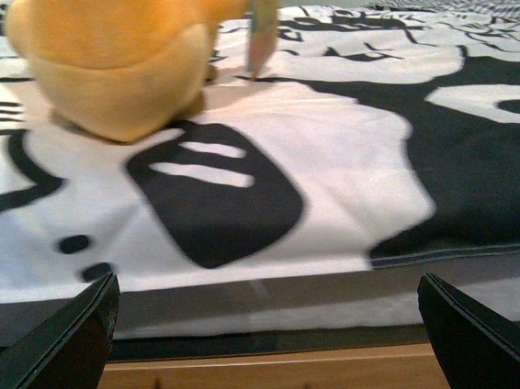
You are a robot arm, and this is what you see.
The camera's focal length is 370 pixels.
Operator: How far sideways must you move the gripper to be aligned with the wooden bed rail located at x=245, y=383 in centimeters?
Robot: Left by 0.3 centimeters
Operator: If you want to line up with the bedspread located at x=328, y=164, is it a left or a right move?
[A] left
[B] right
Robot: B
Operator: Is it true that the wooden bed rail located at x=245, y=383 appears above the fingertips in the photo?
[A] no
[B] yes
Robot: A
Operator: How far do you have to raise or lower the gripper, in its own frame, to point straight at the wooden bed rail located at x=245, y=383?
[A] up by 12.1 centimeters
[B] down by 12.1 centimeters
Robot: B
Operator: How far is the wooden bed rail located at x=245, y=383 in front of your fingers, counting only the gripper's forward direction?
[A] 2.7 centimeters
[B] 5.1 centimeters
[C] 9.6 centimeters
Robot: B
